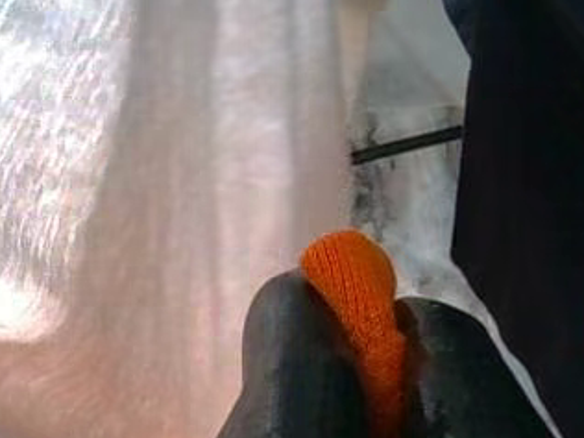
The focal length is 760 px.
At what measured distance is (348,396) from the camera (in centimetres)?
6.9

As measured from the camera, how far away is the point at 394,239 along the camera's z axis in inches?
35.20

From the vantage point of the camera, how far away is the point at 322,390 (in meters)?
0.067

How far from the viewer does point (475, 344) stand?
7.4 centimetres

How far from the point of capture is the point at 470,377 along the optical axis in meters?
0.070

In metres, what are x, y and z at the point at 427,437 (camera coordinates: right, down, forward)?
(0.012, 0.020, 0.067)

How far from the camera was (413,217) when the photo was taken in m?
0.914

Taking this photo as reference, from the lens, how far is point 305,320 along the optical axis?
7.5 cm

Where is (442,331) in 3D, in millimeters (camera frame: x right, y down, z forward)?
(15, 11, 74)

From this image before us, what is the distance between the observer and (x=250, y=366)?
6.8 cm

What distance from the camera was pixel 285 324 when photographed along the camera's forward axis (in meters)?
0.074
